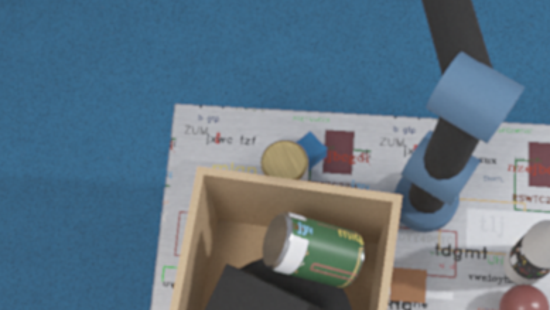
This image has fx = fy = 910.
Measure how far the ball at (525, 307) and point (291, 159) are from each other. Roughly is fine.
The distance from the ball at (525, 307) to point (291, 159) is 0.4 m.
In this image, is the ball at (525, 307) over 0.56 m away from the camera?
Yes
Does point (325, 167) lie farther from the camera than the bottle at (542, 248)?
Yes
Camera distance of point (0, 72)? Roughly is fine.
Point (0, 72) appears at a camera distance of 2.1 m.
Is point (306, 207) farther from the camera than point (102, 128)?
No
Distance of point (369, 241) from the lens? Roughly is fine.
Point (369, 241) sits 1.3 m from the camera.
